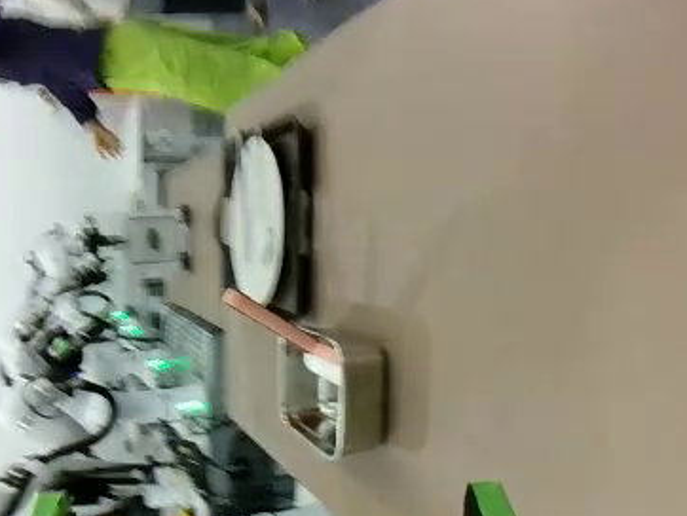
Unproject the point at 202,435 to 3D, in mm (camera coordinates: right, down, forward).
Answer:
(-464, 583, 2189)

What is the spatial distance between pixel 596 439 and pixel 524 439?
0.250 feet

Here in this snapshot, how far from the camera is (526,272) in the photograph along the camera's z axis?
19.33 inches

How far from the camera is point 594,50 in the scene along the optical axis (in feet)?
1.377

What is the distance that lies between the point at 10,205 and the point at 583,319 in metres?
4.354

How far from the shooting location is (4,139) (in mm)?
4107

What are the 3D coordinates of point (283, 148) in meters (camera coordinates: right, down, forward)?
(-0.081, -0.152, 0.949)

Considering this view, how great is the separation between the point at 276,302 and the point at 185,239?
2026mm

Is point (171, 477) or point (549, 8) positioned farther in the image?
point (171, 477)

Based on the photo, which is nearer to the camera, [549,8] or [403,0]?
[549,8]

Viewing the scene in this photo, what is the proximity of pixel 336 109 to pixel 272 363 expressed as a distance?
411 millimetres

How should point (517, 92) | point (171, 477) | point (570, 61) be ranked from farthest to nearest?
1. point (171, 477)
2. point (517, 92)
3. point (570, 61)

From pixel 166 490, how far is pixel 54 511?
2.660m

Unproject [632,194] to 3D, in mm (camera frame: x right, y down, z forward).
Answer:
(177, -41, 396)

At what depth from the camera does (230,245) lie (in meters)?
1.229

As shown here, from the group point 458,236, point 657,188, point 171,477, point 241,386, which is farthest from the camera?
point 171,477

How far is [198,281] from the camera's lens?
2605 mm

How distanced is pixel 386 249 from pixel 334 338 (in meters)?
0.103

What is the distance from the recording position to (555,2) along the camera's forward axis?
45.1cm

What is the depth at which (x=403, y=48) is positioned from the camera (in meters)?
0.653

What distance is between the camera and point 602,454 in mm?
412

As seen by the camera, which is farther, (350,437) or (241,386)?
(241,386)

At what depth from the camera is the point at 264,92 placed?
104.9 cm
